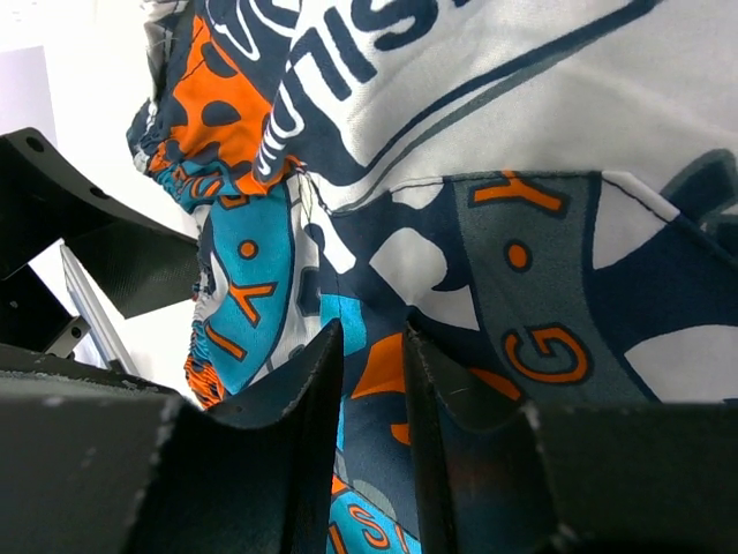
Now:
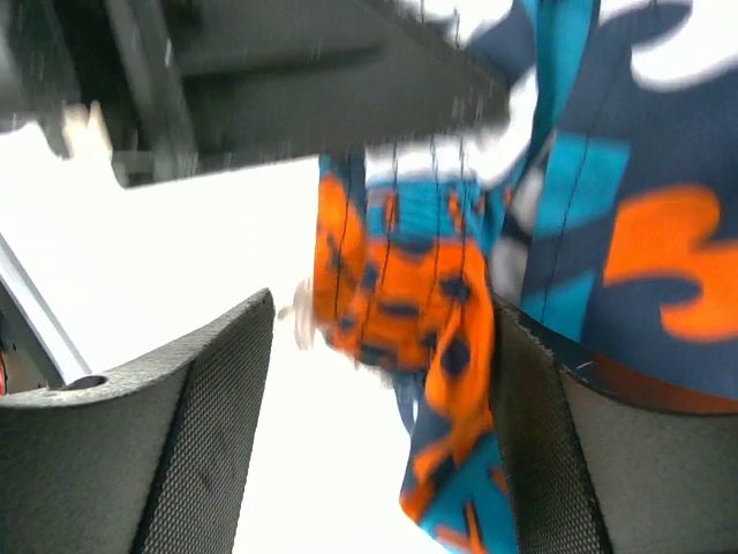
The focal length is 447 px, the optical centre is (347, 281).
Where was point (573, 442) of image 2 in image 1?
on the gripper
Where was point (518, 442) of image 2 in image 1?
on the gripper
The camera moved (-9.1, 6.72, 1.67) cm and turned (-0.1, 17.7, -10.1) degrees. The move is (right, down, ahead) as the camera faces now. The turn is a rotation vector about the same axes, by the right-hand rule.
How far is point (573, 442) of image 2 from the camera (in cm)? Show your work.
Match in image 1: it moves with the camera, so can't triangulate
Depth ≈ 7.8 cm
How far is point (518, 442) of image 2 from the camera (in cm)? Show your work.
Match in image 1: it moves with the camera, so can't triangulate
Depth ≈ 10.4 cm
